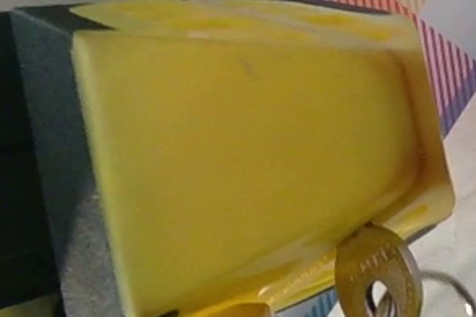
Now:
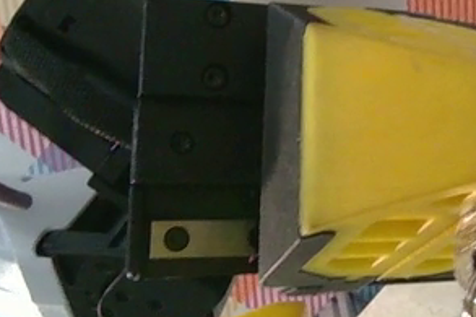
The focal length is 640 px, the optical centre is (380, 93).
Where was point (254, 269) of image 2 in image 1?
moved
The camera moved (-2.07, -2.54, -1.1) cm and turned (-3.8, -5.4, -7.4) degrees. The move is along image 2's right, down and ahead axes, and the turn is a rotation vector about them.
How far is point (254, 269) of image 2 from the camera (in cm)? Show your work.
In image 1: it moved, so can't triangulate
Depth by eye ~ 15.8 cm
